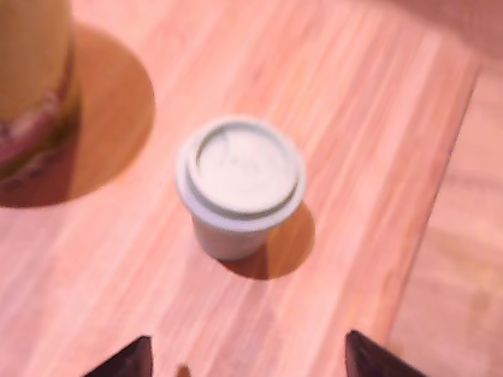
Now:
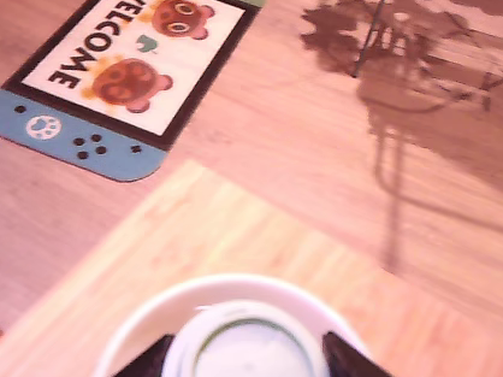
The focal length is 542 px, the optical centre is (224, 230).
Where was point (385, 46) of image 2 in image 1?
out of view
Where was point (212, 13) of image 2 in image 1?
out of view
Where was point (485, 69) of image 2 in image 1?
out of view
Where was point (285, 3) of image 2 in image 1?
out of view
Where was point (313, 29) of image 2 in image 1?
out of view
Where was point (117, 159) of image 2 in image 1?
hidden
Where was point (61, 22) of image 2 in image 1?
out of view
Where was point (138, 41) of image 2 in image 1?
out of view
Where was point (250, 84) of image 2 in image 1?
out of view
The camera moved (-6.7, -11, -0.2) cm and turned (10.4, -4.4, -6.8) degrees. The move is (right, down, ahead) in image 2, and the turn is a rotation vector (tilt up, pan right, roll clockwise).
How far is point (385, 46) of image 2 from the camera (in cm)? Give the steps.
Match in image 1: out of view, so can't triangulate
Depth by eye ~ 157.1 cm
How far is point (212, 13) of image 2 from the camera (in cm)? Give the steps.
Match in image 1: out of view, so can't triangulate
Depth by eye ~ 155.3 cm
